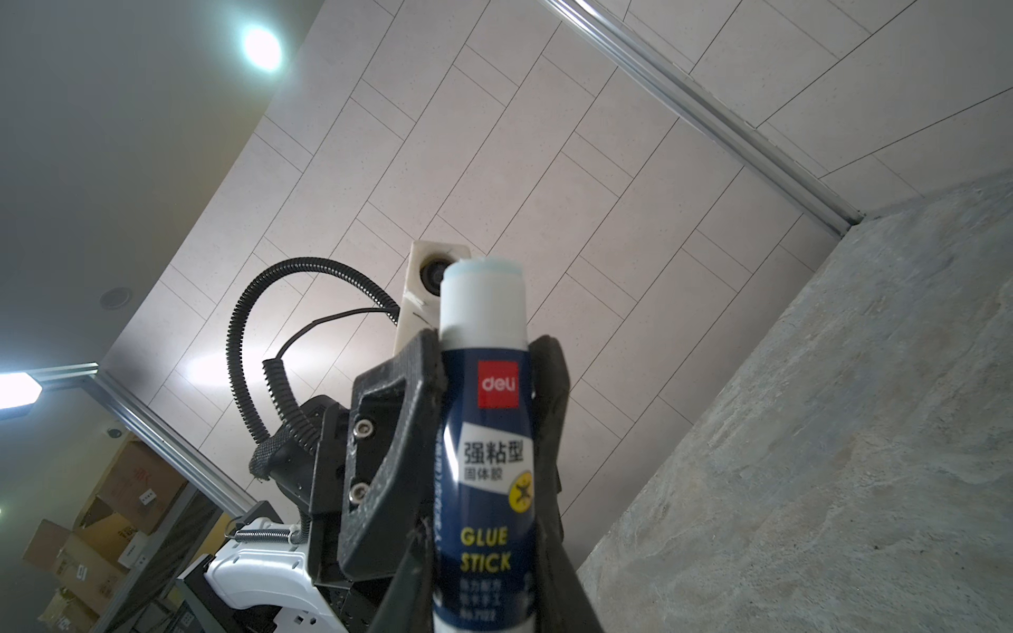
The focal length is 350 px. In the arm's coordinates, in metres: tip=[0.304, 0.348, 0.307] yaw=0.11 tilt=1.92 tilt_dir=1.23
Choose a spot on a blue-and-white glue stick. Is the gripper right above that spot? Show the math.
Blue-and-white glue stick: pixel (485, 438)
Spot straight below the gripper: (484, 544)
Error right in the picture ≈ 0.023 m
Error up in the picture ≈ -0.022 m, ignoring height (the point only appears above the landing spot because of the viewpoint)
Picture right, in the arm's axes = (cos(yaw), sin(yaw)) = (cos(0.11), sin(0.11)) = (0.994, 0.110)
Picture up, in the arm's axes = (-sin(yaw), cos(yaw)) = (-0.110, 0.994)
Move = error right × picture right + error up × picture up = 0.023 × (0.994, 0.110) + (-0.022) × (-0.110, 0.994) = (0.025, -0.019) m
New position = tip + move = (0.304, 0.348) + (0.025, -0.019) = (0.329, 0.329) m
Distance to move = √(0.025² + (-0.019)²) = 0.031 m
Lined up (within 0.02 m)? 0.031 ≥ 0.02, so no
